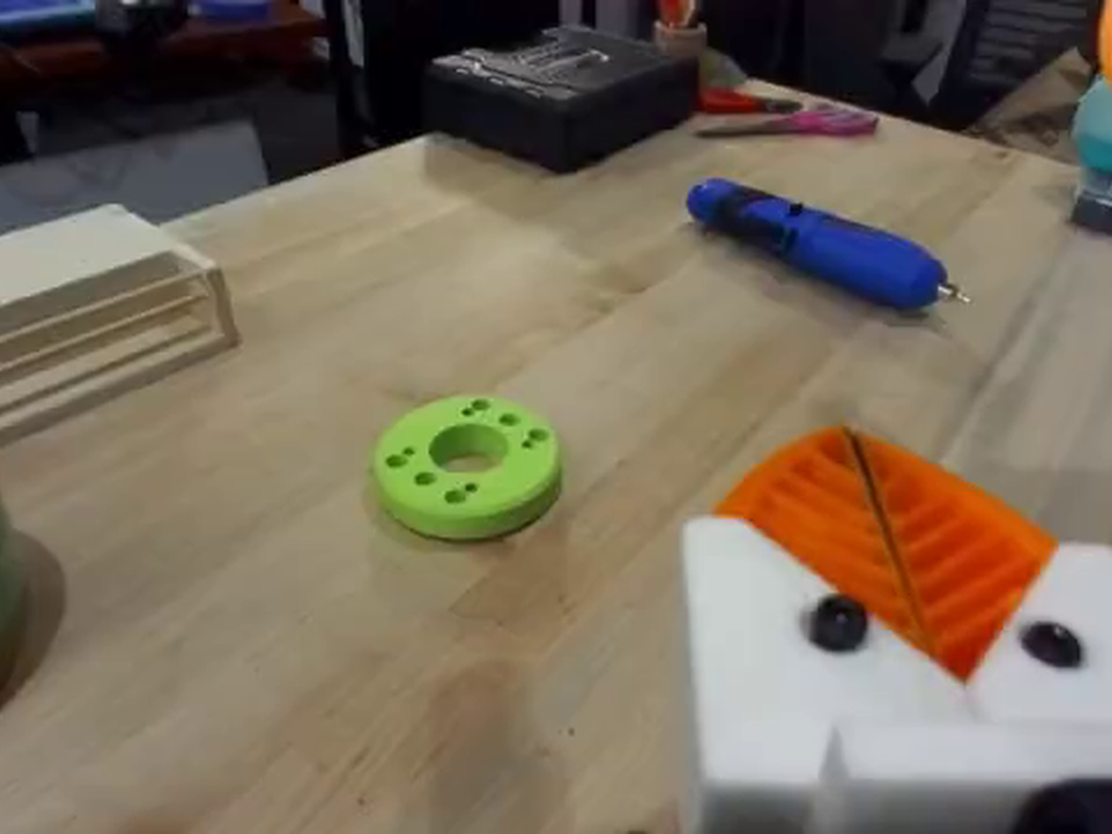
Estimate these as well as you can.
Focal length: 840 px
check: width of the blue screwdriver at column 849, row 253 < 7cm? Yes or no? yes
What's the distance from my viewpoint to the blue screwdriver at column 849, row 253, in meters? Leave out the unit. 0.578
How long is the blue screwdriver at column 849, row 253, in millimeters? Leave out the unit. 220
